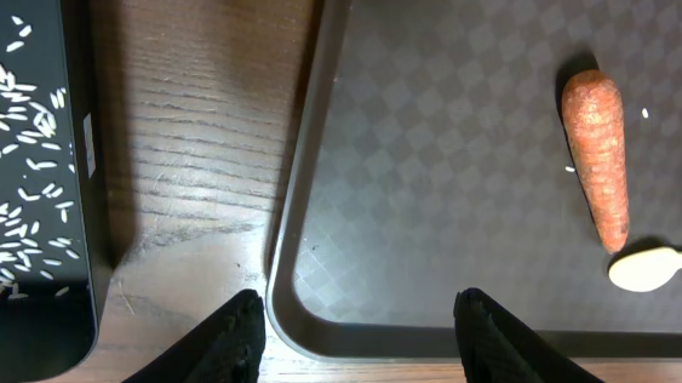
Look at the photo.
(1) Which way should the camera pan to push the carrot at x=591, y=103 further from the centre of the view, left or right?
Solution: left
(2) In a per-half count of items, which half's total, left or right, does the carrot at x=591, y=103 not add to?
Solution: left
